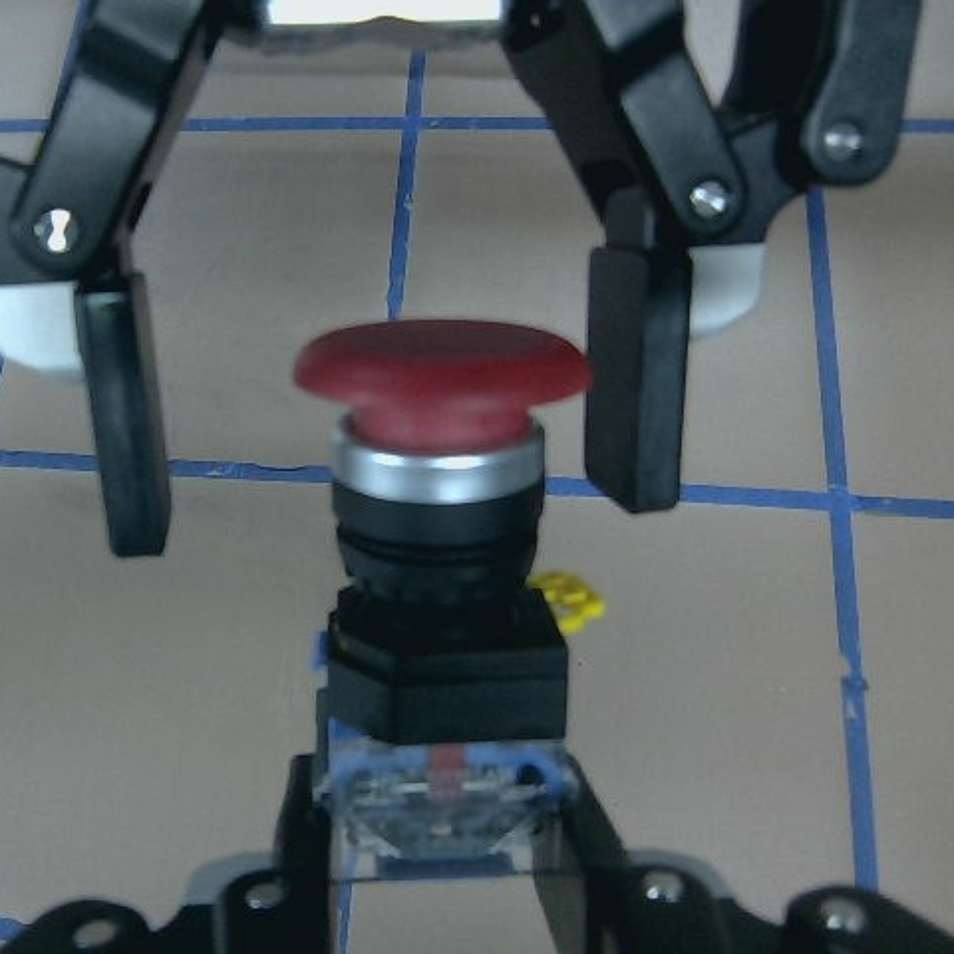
<question>how long the red cap is (centimeters)?</question>
<answer>4.0 centimeters</answer>
<question>Work out how far the red cap is from the camera's viewpoint. Give it in centimeters.</question>
<answer>12.1 centimeters</answer>
